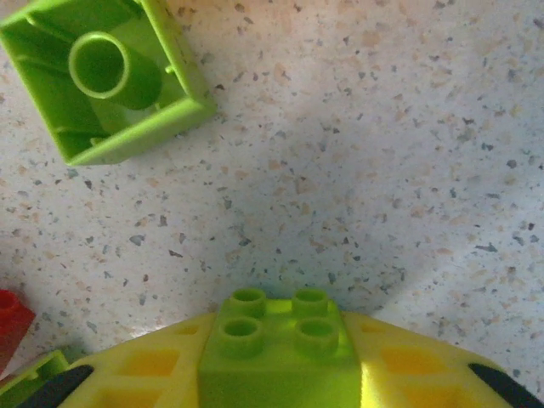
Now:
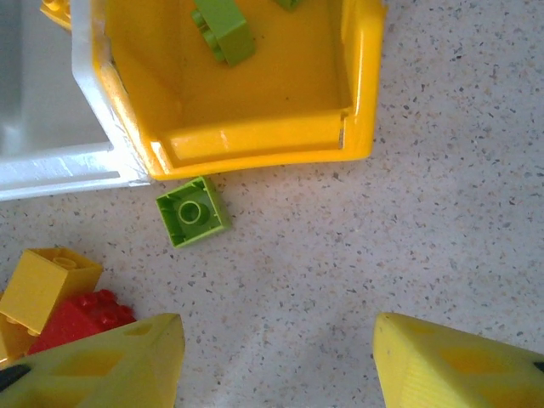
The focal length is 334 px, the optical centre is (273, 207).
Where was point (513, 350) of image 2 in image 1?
on the gripper
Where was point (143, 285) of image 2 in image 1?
[37, 245]
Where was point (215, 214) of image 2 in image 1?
[169, 68]
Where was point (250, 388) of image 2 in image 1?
out of view
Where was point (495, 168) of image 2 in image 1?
out of view
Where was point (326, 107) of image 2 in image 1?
out of view
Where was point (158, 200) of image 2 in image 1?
[7, 32]
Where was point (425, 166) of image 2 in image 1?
out of view
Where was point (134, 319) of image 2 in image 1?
[28, 312]
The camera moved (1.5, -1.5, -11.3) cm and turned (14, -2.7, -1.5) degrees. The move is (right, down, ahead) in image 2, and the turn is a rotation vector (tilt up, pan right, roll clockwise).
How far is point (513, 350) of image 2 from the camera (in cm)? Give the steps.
Same point in image 1: it moves with the camera, so can't triangulate
Depth by eye ~ 6.8 cm
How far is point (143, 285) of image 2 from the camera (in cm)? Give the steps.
Same point in image 1: (37, 245)
Lens distortion: small
Corrected for the turn = (37, 245) rotated by (-14, 2.7, 1.5) degrees = (45, 323)
Parallax in x = 45 - 143 = -98 px
Pixels from centre = 45 - 273 = -228 px
Depth = (focal length * move right - pixels from centre * move ahead) / parallax = (334 * 1.5 - (-228) * (-11.3)) / (-98) = (501 - 2576.4) / (-98) = -2075.4 / (-98) = 21.2 cm
